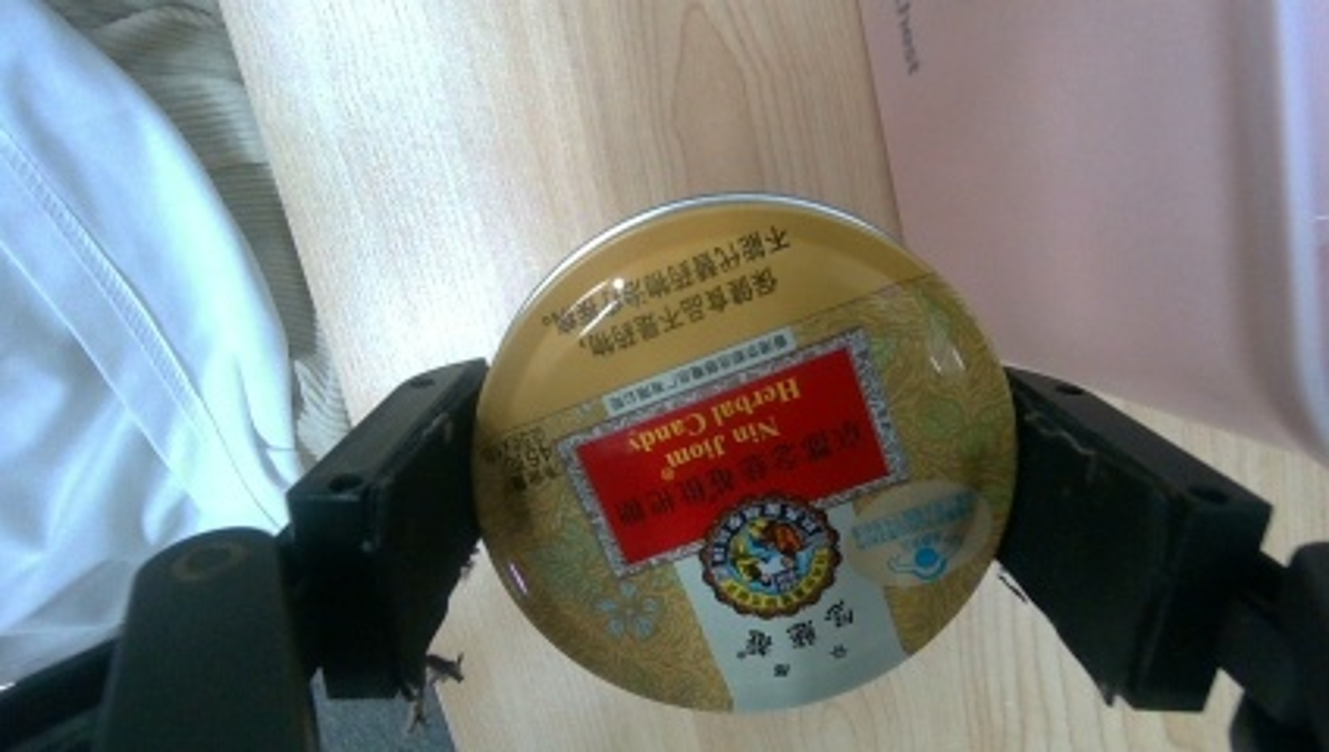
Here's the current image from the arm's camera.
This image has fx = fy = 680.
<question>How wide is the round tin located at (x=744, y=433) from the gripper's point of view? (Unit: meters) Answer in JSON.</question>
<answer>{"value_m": 0.064}</answer>
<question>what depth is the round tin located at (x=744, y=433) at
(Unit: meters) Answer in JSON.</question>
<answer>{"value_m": 0.079}</answer>
